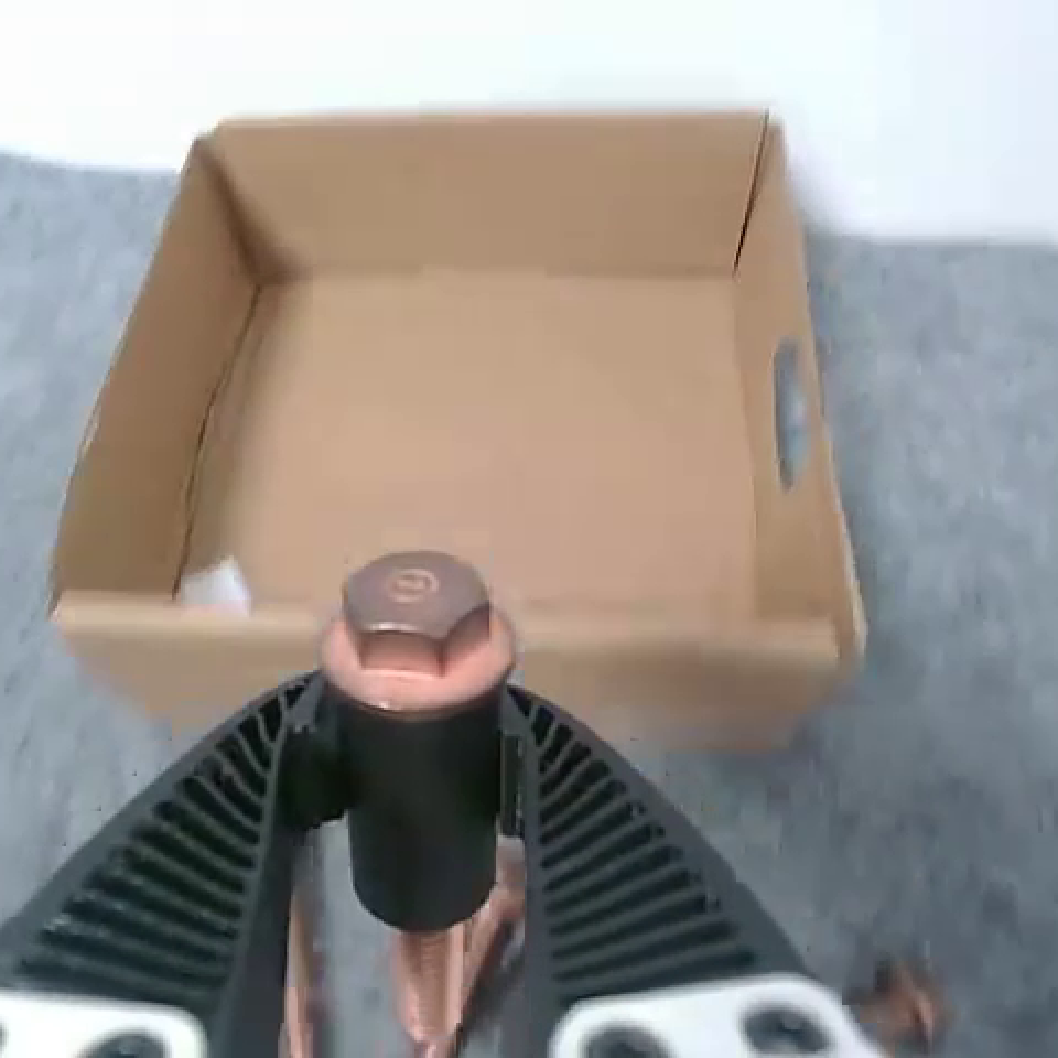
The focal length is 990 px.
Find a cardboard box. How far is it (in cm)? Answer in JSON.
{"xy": [486, 340], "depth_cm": 36.1}
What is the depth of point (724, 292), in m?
0.364
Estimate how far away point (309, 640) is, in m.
0.236
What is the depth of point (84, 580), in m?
0.263
